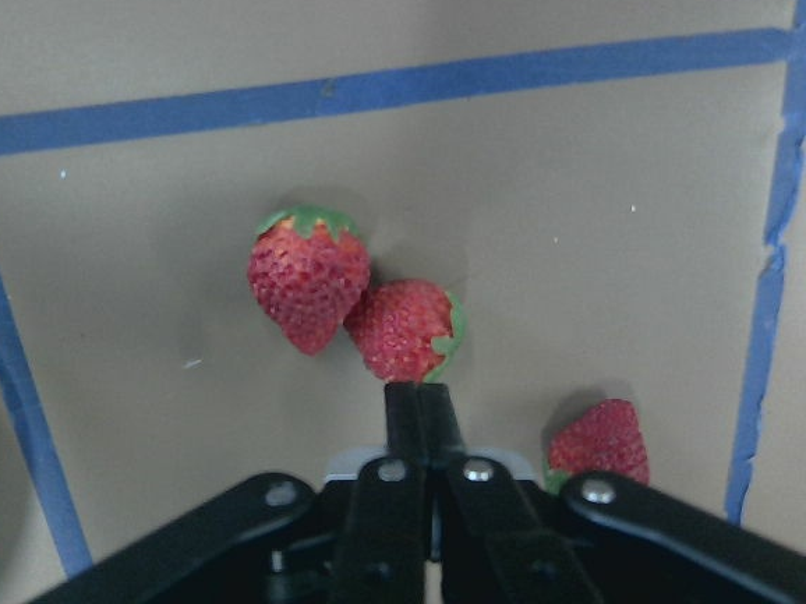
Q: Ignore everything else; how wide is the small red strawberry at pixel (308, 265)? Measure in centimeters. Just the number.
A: 3.4
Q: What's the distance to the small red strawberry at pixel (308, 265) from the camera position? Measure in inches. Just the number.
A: 6.7
